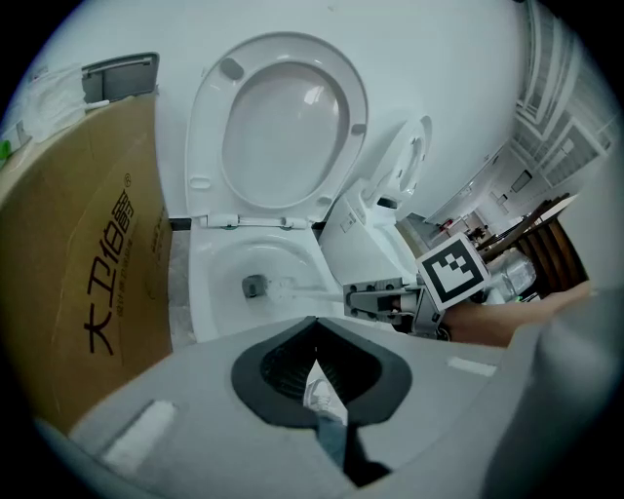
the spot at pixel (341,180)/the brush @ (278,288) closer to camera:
spot at pixel (341,180)
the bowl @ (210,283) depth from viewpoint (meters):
0.263
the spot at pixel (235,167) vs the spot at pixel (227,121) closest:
spot at pixel (227,121)
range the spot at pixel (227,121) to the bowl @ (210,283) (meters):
0.297
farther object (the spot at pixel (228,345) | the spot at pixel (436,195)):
spot at pixel (436,195)
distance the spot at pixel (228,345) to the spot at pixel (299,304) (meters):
0.398
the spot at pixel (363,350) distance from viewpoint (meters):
0.062
